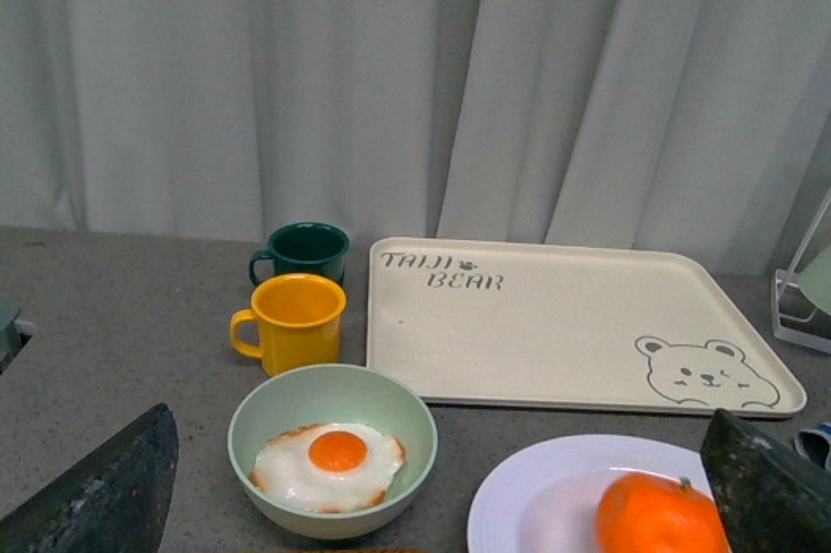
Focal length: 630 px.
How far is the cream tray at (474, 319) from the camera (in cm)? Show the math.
True span ≈ 38.4 cm
Edge pixels: (368, 317), (760, 336)
Apparent span = √((760 − 368)² + (336 − 317)²) = 392 px
Depth = focal length × true span / apparent span = 630 × 38.4 / 392 = 61.7 cm
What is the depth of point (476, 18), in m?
0.603
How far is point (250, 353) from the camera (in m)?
0.532
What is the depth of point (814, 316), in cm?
64.1
